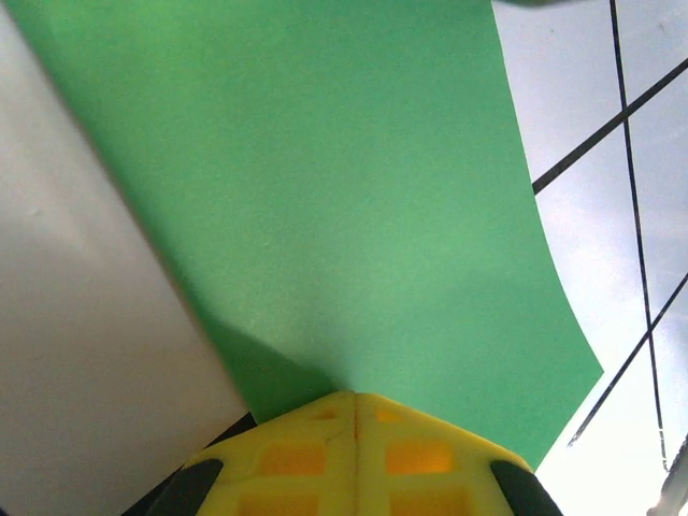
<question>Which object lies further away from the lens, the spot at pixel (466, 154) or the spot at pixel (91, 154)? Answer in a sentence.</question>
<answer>I'd go with the spot at pixel (466, 154).</answer>
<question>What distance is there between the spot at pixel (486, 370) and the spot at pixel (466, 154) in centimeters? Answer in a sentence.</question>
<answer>They're about 6.2 cm apart.</answer>
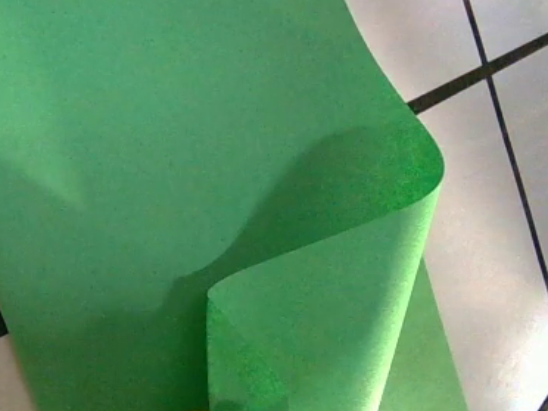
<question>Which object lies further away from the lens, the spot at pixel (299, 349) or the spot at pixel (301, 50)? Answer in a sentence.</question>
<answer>I'd go with the spot at pixel (301, 50).</answer>
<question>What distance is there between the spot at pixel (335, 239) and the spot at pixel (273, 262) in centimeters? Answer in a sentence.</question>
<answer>They're about 1.5 cm apart.</answer>
